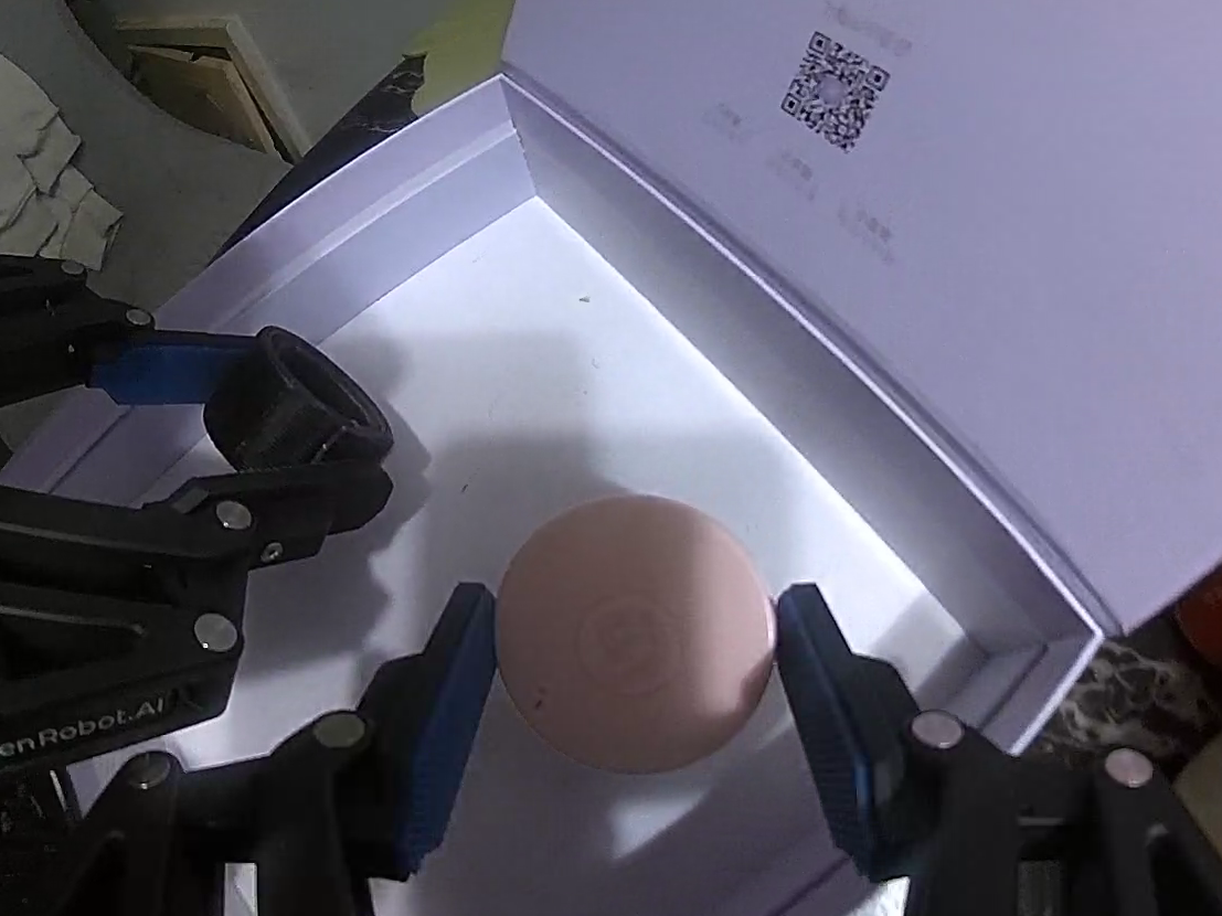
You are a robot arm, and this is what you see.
The width of the round pink pod is 4.7 cm.
The round pink pod at (634, 634) and the open white box at (1005, 684) are 8.6 cm apart.
